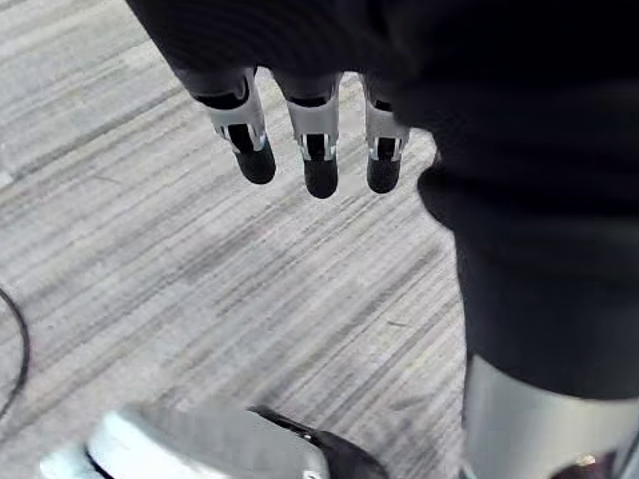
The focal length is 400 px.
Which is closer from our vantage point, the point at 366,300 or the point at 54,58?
the point at 366,300

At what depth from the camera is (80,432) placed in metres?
0.432

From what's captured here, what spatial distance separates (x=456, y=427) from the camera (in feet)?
1.522

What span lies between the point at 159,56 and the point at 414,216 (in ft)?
1.541

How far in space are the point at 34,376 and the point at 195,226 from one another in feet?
0.805

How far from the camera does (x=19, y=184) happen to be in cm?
55.0

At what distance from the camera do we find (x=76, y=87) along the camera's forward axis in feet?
2.057

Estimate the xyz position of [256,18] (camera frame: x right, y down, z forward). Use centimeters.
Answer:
(-1.0, -3.7, 7.1)

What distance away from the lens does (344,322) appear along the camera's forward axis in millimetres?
509

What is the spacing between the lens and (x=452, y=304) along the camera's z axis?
21.01 inches

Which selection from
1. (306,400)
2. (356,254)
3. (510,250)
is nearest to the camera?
(510,250)

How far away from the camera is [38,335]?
0.472 meters

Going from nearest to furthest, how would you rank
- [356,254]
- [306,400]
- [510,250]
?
[510,250] < [306,400] < [356,254]

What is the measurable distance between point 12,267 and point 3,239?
1.60 inches

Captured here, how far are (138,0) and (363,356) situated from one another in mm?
467

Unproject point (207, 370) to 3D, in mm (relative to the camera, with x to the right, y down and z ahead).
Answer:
(-131, 155, 470)

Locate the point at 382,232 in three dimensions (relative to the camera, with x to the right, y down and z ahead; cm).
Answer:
(9.2, -0.9, 57.2)

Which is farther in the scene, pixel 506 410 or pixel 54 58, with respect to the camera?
pixel 54 58

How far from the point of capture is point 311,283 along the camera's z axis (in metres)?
0.528

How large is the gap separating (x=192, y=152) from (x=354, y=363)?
374mm

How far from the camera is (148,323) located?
1.600ft

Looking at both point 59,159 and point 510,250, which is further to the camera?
point 59,159

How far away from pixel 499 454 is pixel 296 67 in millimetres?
79
